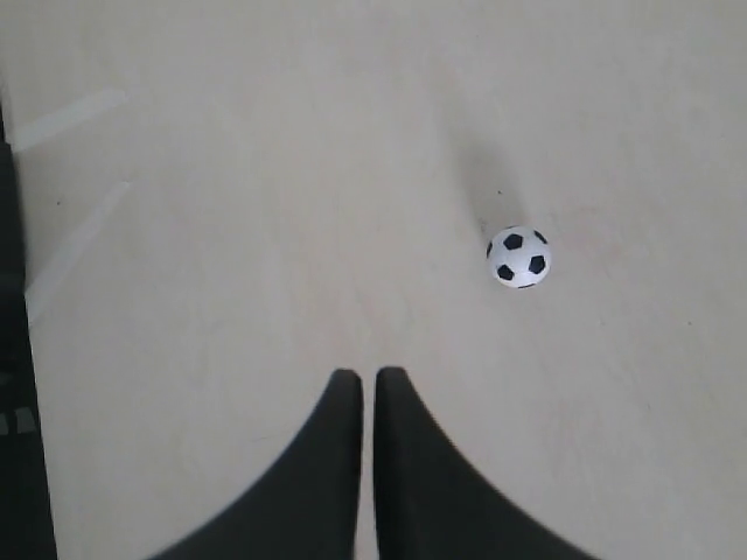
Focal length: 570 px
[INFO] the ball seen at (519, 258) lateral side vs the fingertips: Right
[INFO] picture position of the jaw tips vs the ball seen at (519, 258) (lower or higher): Lower
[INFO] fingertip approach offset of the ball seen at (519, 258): 7 in
